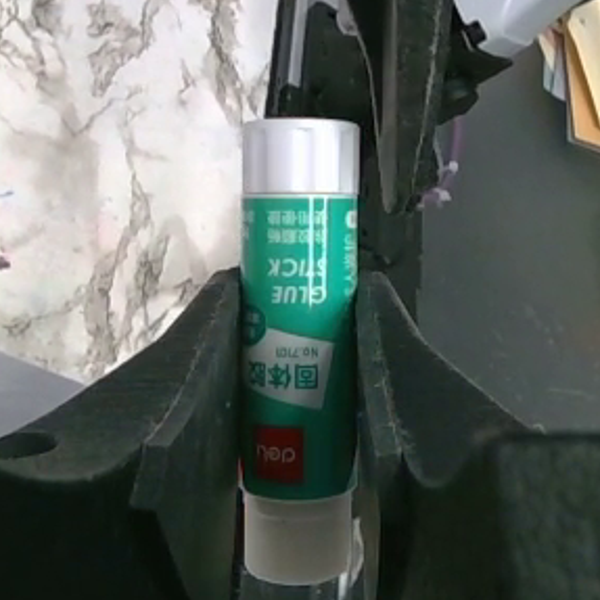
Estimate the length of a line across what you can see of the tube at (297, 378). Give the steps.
True span ≈ 7.4 cm
Opposite edges: (294, 584), (301, 120)
Apparent span = √((301 - 294)² + (584 - 120)²) = 464 px
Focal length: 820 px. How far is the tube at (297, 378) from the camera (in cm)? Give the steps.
Depth = focal length · true span / apparent span = 820 · 7.4 / 464 = 13.1 cm
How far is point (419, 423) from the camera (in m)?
0.081
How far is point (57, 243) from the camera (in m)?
0.424
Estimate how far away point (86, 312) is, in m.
0.418
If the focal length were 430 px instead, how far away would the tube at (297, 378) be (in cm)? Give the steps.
Depth = focal length · true span / apparent span = 430 · 7.4 / 464 = 6.9 cm
